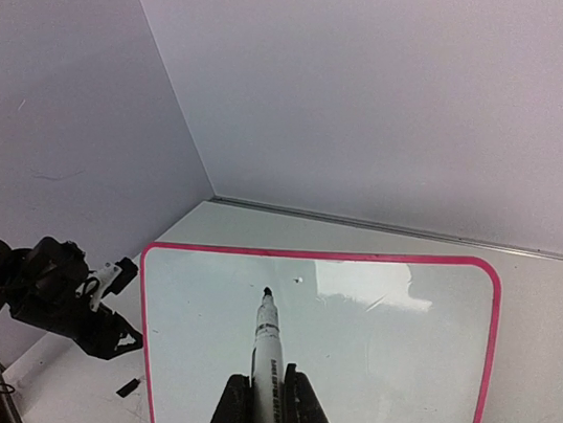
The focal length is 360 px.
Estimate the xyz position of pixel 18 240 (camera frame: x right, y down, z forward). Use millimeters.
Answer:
(-569, 64, 636)

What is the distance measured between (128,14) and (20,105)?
0.352m

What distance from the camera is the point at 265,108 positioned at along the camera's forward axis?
0.731 metres

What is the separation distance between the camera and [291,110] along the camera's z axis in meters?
0.694

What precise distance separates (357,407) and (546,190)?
45.0cm

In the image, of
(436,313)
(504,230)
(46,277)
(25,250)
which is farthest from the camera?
(504,230)

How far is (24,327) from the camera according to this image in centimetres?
64.9

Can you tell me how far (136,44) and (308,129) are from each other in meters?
0.495

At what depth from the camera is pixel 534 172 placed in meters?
0.464

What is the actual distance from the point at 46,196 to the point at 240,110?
47.8 cm

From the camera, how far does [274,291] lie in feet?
0.989

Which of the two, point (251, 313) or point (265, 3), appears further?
point (265, 3)

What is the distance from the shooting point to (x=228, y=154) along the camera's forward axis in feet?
2.943

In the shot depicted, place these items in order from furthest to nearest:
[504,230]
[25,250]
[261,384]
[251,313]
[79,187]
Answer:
[79,187]
[504,230]
[25,250]
[251,313]
[261,384]

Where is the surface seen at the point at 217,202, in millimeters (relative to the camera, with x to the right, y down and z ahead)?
(-181, -25, 1005)

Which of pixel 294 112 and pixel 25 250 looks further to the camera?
pixel 294 112

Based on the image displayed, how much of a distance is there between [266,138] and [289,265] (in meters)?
0.528

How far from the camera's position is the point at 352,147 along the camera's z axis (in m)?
0.659

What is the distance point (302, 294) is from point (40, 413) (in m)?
0.571

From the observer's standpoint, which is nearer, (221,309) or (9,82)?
(221,309)

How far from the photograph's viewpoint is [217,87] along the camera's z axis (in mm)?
776

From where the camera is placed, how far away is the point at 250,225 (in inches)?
32.65

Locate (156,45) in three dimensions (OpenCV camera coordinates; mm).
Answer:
(-318, -427, 821)
